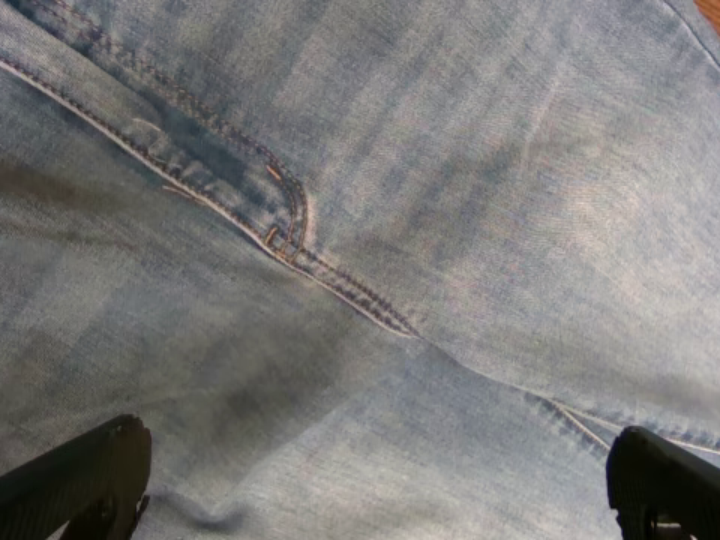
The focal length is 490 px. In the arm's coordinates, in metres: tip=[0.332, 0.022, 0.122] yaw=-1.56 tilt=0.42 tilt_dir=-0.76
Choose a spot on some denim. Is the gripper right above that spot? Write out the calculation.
Denim: at (402, 240)
Spot straight below the gripper: (294, 300)
Error right in the picture ≈ 0.051 m
Error up in the picture ≈ 0.026 m
Picture right, in the arm's axes = (cos(yaw), sin(yaw)) = (cos(-1.56), sin(-1.56)) = (0.011, -1.000)
Picture up, in the arm's axes = (-sin(yaw), cos(yaw)) = (1.000, 0.011)
Move = error right × picture right + error up × picture up = 0.051 × (0.011, -1.000) + 0.026 × (1.000, 0.011) = (0.027, -0.051) m
New position = tip + move = (0.332, 0.022) + (0.027, -0.051) = (0.359, -0.029) m
Length of the move = √(0.027² + (-0.051)²) = 0.058 m
Lined up (within 0.02 m)? 0.058 ≥ 0.02, so no
